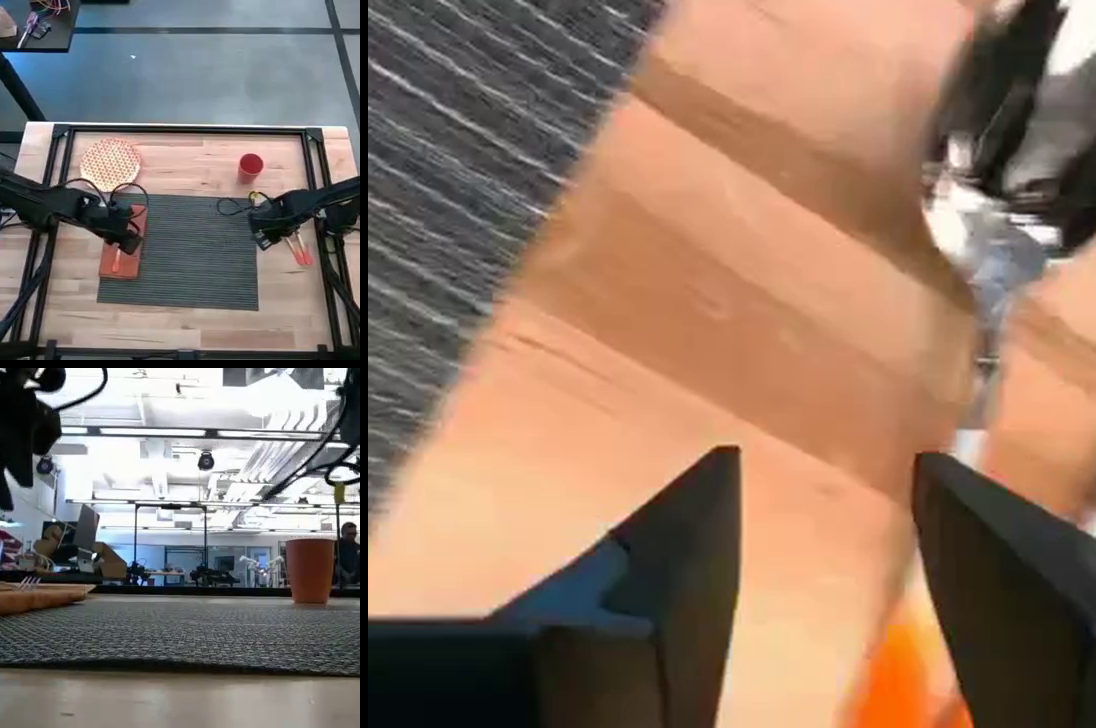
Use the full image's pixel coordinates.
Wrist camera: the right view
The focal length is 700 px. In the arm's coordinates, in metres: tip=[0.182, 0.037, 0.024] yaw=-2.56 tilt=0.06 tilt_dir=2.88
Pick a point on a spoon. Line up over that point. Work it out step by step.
Spoon: pixel (1058, 91)
Going straight down, the gripper lands at: (809, 370)
Gap right in the picture: about 0.037 m
Gap up in the picture: about 0.056 m
Picture right, in the arm's axes = (cos(yaw), sin(yaw)) = (cos(-2.56), sin(-2.56)) = (-0.836, -0.549)
Picture up, in the arm's axes = (-sin(yaw), cos(yaw)) = (0.549, -0.836)
Move = gap right * picture right + gap up * picture up = 0.037 * (-0.836, -0.549) + 0.056 * (0.549, -0.836) = (0.000, -0.067) m
New position = tip + move = (0.182, 0.037) + (0.000, -0.067) = (0.182, -0.030) m
Distance to move = sqrt(0.000^2 + (-0.067)^2) = 0.067 m
Lined up to begin with (within 0.02 m)? 0.067 >= 0.02, so no
